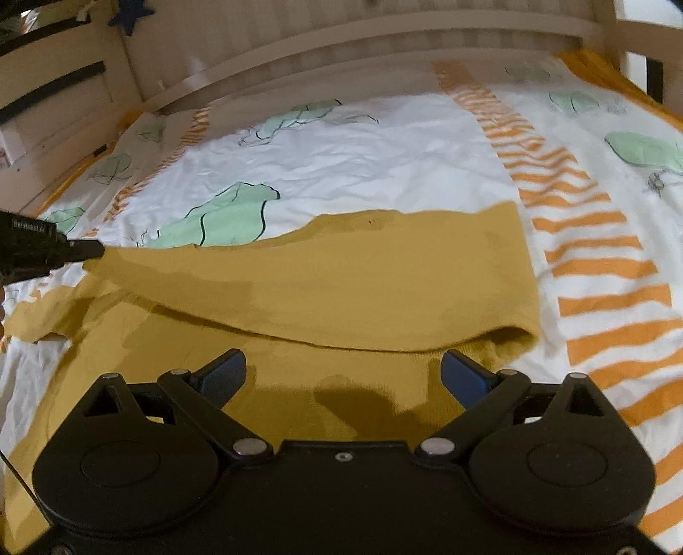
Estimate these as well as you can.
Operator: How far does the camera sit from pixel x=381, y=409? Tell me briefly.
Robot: Around 146 mm.
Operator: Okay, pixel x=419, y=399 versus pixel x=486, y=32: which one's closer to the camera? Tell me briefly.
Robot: Pixel x=419, y=399, I think.
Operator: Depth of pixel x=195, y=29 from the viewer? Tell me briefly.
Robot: Estimated at 848 mm.
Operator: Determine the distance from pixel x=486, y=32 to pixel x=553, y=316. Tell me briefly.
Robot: Around 1039 mm, point to point.
